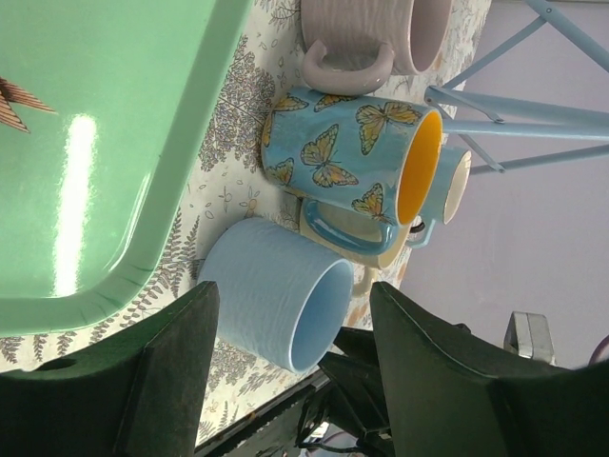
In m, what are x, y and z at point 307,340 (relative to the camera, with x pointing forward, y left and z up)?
(0.326, -0.002, -0.089)

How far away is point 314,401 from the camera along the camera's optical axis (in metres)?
0.59

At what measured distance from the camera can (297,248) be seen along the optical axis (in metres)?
0.29

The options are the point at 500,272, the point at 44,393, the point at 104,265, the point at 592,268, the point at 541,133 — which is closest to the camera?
the point at 44,393

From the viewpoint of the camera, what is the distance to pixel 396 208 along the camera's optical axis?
266mm

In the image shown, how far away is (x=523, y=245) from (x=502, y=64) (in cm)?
35.3

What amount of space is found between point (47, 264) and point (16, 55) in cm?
9.4

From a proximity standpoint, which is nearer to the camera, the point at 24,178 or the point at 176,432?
the point at 176,432

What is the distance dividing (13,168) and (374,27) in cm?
23.1

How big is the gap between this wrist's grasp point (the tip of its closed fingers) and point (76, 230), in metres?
0.13

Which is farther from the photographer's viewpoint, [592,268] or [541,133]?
[592,268]

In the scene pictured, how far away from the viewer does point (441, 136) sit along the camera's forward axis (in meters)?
0.30

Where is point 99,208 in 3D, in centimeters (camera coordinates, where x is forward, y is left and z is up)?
(21.2, 10.7, 1.1)

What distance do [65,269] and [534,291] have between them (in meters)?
0.82

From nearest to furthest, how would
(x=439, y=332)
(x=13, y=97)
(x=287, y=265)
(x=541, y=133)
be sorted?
1. (x=439, y=332)
2. (x=13, y=97)
3. (x=287, y=265)
4. (x=541, y=133)

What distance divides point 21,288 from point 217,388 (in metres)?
0.22

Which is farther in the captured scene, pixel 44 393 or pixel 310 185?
pixel 310 185

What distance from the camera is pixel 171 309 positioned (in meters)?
0.11

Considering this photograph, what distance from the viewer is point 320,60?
0.31m

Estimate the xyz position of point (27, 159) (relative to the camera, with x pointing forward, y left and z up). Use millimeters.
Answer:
(175, 120, 30)

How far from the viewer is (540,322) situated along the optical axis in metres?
0.30

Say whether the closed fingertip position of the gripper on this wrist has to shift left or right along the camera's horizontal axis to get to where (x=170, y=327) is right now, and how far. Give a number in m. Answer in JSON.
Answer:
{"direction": "left", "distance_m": 0.028}

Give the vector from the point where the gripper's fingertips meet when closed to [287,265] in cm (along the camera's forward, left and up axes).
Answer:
(13.1, 0.9, -0.5)

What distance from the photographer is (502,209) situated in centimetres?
80.8

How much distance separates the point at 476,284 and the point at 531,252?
0.12 m

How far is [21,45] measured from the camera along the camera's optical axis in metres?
0.16

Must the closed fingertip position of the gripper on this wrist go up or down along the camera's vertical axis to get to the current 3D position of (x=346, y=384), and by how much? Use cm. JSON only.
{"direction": "down", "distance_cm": 11.5}
